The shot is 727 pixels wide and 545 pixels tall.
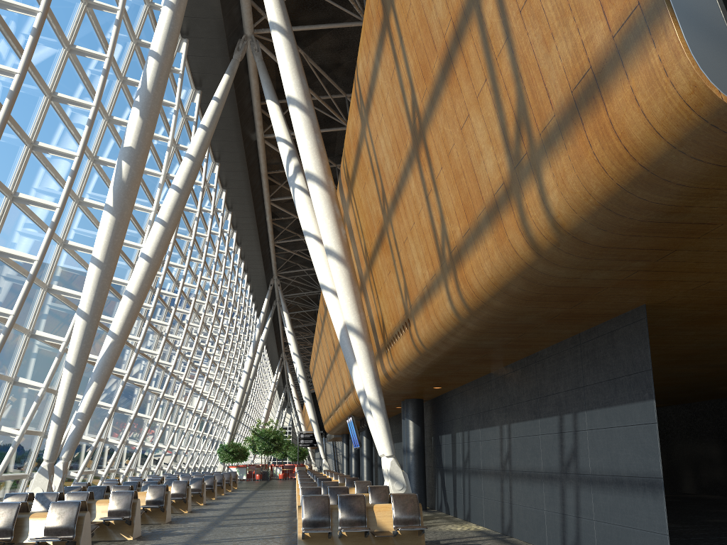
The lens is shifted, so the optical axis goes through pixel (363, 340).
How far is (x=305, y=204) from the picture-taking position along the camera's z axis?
1729 centimetres

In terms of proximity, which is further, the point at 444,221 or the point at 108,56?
the point at 108,56

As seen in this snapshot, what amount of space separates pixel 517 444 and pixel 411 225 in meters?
4.36

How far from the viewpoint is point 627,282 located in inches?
238

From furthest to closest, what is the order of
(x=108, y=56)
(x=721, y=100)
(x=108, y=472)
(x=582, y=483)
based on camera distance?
1. (x=108, y=472)
2. (x=108, y=56)
3. (x=582, y=483)
4. (x=721, y=100)

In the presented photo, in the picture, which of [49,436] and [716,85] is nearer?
[716,85]

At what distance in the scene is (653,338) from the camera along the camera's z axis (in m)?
8.92

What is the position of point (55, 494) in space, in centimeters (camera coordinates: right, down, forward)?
(-574, 286, 1165)

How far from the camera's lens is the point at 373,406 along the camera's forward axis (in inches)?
549

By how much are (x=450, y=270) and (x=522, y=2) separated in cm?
355

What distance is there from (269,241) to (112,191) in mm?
25367

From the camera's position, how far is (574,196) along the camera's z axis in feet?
15.2

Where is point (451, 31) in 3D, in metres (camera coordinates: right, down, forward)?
(0.85, -2.98, 6.03)

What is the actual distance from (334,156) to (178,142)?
13.1m

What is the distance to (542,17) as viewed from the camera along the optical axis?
14.5ft

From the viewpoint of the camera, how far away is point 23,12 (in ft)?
32.6

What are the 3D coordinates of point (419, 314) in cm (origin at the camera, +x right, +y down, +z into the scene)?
(88, -41, 986)

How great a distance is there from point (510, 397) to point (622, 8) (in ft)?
27.0

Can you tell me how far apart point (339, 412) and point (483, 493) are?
51.8 feet

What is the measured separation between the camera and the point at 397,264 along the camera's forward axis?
10.5 meters

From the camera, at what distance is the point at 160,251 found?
53.8 ft

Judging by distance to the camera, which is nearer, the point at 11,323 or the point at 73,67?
the point at 11,323

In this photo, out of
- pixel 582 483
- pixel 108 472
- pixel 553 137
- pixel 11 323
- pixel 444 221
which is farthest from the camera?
pixel 108 472
